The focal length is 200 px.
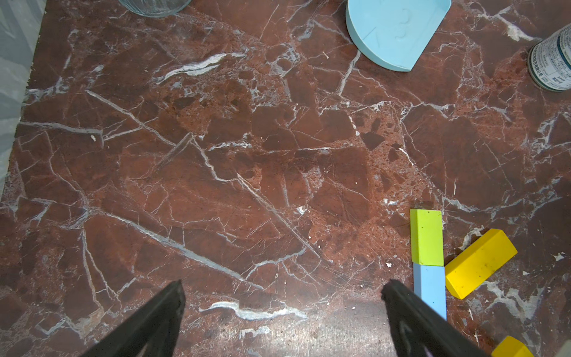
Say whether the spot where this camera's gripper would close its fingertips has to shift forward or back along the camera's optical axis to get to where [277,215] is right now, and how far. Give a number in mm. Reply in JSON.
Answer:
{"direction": "forward", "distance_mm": 154}

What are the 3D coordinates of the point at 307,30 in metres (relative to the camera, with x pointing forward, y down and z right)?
(0.282, -0.194, 0.032)

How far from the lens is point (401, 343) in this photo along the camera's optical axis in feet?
0.269

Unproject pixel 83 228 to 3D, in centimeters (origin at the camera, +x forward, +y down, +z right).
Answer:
(24.2, 5.7, -24.3)

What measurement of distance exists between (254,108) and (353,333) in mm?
286

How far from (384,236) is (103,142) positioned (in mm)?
374

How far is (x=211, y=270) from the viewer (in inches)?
9.41

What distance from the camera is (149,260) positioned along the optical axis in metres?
0.239

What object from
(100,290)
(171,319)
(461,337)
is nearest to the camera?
(461,337)

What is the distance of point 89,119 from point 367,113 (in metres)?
0.365

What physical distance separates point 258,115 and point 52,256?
29.3 centimetres

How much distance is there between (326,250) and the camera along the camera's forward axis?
24.5 cm

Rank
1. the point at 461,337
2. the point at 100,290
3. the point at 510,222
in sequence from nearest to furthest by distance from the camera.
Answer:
the point at 461,337 < the point at 100,290 < the point at 510,222

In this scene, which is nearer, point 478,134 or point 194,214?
point 194,214

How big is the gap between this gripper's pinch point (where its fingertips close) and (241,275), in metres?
0.164

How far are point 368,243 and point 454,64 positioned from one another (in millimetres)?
266

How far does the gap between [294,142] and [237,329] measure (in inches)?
8.68

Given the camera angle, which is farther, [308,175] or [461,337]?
[308,175]

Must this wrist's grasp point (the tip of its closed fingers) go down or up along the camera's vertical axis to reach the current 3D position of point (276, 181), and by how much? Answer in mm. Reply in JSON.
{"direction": "up", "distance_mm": 46}

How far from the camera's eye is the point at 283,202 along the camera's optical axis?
0.251 meters

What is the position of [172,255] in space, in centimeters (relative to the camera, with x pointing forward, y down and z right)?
(24.0, 8.8, -13.4)

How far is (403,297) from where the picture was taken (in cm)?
7.9

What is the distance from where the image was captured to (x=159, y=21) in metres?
0.278

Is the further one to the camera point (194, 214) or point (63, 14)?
point (63, 14)

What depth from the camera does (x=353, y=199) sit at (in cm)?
25.4

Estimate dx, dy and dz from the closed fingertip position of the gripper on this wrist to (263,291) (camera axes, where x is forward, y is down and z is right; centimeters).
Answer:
(14.2, 7.7, -2.5)

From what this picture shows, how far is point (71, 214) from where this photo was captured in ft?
0.798
